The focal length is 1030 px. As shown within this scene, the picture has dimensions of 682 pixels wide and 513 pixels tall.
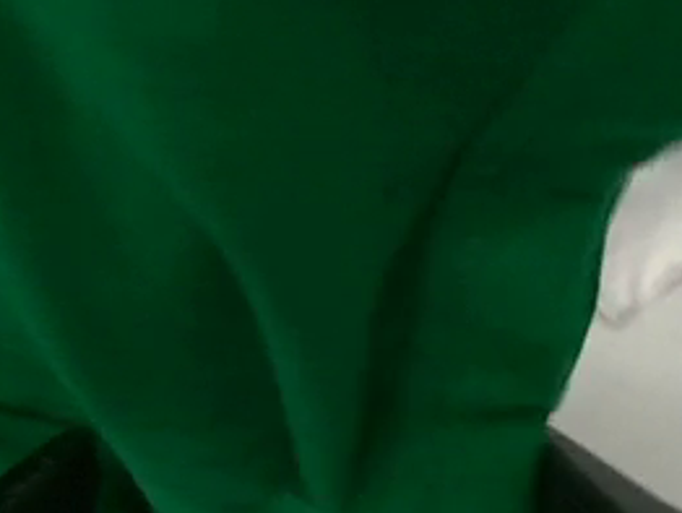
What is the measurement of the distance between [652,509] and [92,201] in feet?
0.254

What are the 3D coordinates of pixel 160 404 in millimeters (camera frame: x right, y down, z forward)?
(-26, 21, 146)

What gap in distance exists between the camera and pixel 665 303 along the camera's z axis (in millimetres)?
494

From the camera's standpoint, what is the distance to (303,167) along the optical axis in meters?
0.124

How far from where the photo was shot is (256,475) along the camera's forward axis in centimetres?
15.5

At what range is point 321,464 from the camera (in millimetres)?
145

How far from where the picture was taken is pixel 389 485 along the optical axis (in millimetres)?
148

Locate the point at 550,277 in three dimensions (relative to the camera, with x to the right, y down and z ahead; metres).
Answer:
(0.027, 0.003, 0.132)

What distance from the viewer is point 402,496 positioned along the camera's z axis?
14.7cm

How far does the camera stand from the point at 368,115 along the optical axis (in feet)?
0.399

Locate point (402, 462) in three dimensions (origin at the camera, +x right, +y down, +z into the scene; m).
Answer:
(0.009, 0.029, 0.146)

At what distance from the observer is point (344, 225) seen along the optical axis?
0.130 metres

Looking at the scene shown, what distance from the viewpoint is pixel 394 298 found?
136mm
